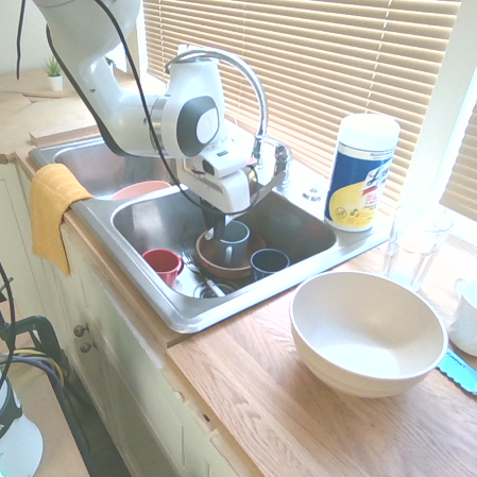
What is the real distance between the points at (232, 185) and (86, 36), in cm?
33.6
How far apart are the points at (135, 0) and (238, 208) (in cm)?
36.9
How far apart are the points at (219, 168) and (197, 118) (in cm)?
10.9
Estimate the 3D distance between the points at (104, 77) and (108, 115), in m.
0.057
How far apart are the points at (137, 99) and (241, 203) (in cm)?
24.1
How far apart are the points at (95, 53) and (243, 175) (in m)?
0.325
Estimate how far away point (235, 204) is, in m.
0.722
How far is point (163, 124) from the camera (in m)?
0.606
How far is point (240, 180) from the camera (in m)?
0.713
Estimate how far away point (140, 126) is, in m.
0.625
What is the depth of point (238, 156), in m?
0.710
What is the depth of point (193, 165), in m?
0.729
